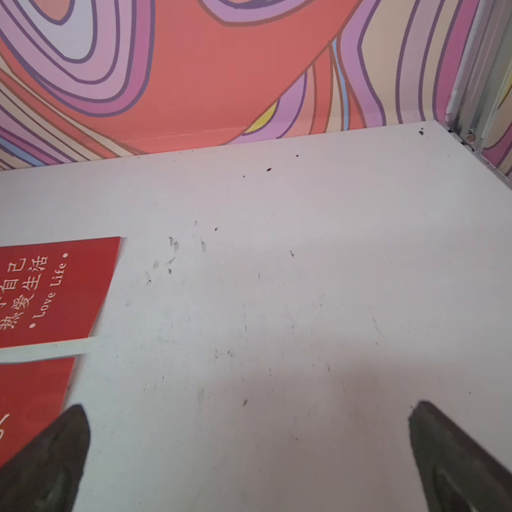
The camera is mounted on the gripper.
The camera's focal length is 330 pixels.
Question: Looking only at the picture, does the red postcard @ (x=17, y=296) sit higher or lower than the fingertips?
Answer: In the picture, the red postcard @ (x=17, y=296) appears higher than the fingertips.

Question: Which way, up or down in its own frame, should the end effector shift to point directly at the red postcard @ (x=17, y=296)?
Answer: Move down.

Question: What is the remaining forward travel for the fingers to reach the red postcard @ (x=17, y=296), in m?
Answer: About 0.150 metres, forward only.

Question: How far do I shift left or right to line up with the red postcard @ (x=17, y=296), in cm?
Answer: For the red postcard @ (x=17, y=296): 18.8 centimetres left.

